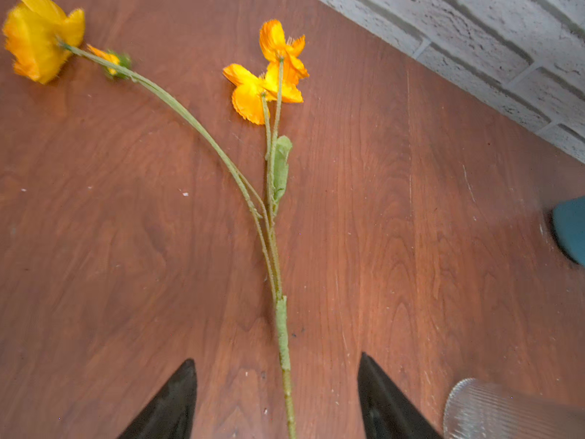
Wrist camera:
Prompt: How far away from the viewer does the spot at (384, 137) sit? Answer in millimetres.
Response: 315 mm

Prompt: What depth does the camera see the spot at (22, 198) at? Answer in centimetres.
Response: 15 cm

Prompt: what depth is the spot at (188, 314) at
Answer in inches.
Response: 6 in

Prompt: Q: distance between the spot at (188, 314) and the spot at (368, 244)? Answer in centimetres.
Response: 17 cm

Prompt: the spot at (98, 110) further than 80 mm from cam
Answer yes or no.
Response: yes

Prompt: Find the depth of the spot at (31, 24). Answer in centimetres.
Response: 16 cm

